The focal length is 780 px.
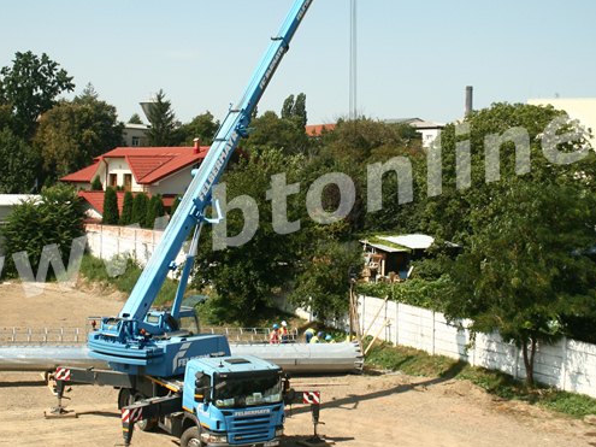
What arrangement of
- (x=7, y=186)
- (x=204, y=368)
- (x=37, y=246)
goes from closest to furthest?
1. (x=204, y=368)
2. (x=37, y=246)
3. (x=7, y=186)

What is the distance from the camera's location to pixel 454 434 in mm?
19208

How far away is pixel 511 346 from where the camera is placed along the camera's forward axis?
927 inches

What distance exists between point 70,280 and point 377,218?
19306 mm

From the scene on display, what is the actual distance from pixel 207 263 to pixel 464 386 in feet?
43.2

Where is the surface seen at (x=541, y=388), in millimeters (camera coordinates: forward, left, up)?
(22352, -6978, -4727)

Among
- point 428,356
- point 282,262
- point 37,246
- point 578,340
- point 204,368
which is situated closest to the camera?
point 204,368

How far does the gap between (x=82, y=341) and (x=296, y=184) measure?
10.9 m

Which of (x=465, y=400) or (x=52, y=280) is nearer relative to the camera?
(x=465, y=400)

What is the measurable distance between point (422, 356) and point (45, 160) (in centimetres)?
6071

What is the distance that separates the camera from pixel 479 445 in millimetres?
18333

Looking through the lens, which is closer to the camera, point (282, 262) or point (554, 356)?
point (554, 356)

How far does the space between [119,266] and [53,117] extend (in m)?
42.3

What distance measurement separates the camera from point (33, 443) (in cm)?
1779

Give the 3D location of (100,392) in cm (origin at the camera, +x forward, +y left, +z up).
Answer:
(2302, 571, -487)

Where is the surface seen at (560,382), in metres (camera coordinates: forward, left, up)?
(21.91, -7.39, -4.47)

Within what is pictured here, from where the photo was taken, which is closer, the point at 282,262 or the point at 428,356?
the point at 428,356

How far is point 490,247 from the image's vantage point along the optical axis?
72.0 ft

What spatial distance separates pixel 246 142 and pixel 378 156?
65.0 ft

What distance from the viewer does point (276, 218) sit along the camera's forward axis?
3216cm

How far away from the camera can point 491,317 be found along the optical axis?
21.2 metres

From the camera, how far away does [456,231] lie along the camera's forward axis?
38292 millimetres

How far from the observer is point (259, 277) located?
32.4 m
